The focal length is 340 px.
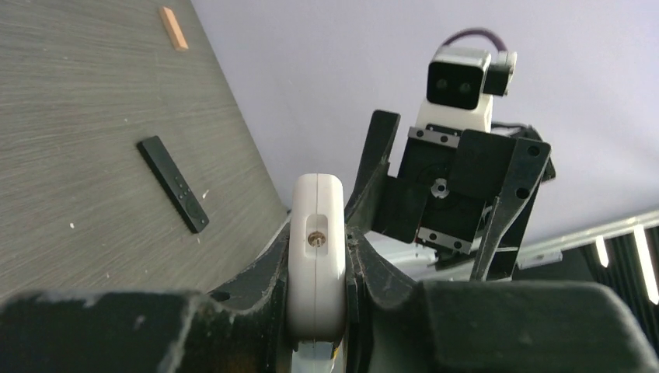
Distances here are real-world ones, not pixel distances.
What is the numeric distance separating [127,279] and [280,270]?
0.349 meters

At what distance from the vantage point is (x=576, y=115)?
0.736 metres

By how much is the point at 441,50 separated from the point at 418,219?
0.434ft

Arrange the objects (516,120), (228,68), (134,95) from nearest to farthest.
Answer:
(134,95)
(516,120)
(228,68)

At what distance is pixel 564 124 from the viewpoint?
0.746 meters

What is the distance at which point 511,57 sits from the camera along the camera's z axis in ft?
0.842

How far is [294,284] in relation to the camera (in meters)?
0.091

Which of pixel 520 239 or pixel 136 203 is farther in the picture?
pixel 136 203

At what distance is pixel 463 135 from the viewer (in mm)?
257

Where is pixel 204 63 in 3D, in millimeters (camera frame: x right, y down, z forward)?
(-268, -267, 719)

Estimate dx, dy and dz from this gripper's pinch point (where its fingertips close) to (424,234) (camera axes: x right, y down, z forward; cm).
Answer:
(8.1, 2.0, 12.4)

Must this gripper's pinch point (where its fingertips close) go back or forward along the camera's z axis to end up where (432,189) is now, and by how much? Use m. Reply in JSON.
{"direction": "forward", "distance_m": 0.126}

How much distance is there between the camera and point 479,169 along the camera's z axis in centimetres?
25.2

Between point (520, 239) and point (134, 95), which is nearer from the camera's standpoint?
point (520, 239)

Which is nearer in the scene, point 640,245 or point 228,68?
point 228,68

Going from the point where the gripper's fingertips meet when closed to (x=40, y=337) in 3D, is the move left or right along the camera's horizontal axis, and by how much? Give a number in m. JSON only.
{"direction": "left", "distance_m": 0.023}

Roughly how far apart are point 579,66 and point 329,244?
0.857 meters

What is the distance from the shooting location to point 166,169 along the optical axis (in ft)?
1.553

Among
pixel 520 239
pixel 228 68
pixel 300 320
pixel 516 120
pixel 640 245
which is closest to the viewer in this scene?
pixel 300 320

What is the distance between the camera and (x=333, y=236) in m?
0.098

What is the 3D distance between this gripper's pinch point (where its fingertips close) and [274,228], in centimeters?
63.5

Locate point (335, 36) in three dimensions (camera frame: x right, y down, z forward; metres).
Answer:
(0.014, -0.343, 0.761)

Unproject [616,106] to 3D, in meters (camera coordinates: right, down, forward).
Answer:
(0.623, -0.176, 0.720)

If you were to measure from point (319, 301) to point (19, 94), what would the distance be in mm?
405

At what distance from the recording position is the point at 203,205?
54.4 cm

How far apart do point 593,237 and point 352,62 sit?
70.8 cm

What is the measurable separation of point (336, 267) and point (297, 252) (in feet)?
0.039
